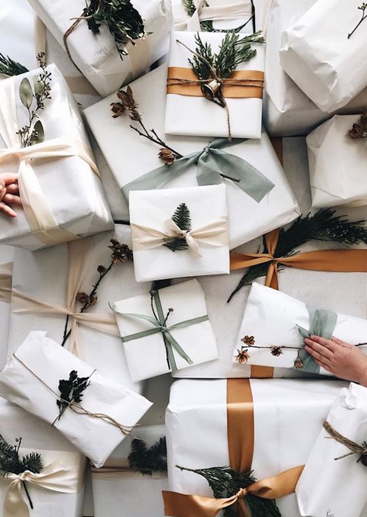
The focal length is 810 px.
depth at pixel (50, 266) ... 1.6 m.
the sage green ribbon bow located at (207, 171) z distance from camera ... 1.5 m.
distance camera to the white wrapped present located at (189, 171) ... 1.5 m.
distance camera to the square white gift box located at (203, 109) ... 1.5 m.
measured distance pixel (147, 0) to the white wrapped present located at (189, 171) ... 0.3 m.
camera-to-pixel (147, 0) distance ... 1.4 m.
